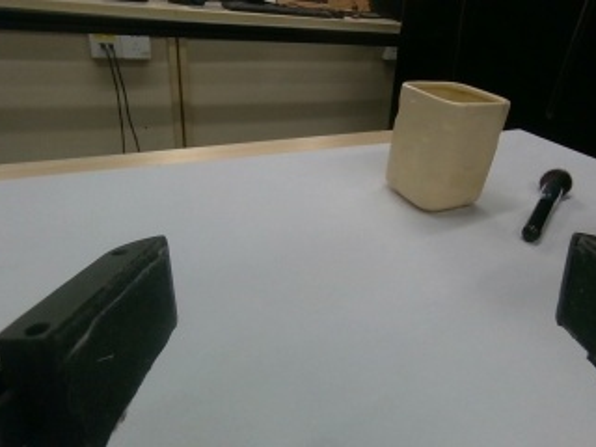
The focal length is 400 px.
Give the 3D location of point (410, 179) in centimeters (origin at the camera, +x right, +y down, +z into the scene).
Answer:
(10.9, -4.2, 38.2)

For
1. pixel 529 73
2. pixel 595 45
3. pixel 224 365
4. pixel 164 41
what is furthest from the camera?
pixel 164 41

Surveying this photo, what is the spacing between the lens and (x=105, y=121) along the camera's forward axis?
4.547ft

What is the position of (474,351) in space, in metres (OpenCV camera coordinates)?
(0.107, 0.078, 0.237)

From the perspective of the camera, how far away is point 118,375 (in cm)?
7.1

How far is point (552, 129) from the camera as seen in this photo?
1.024 meters

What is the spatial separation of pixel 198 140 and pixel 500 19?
110.8 centimetres

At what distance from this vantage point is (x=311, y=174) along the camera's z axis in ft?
1.457

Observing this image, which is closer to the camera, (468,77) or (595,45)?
(595,45)

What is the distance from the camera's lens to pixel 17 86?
1235mm

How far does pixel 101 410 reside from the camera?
6.7 cm

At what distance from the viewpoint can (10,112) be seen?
49.51 inches

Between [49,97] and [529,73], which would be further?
[49,97]

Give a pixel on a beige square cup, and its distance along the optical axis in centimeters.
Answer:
(446, 144), 34.5 centimeters

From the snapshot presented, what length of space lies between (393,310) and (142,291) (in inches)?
8.35

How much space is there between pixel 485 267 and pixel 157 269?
29.2cm

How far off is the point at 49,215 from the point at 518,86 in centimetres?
117.9

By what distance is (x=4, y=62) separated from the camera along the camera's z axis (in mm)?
1196
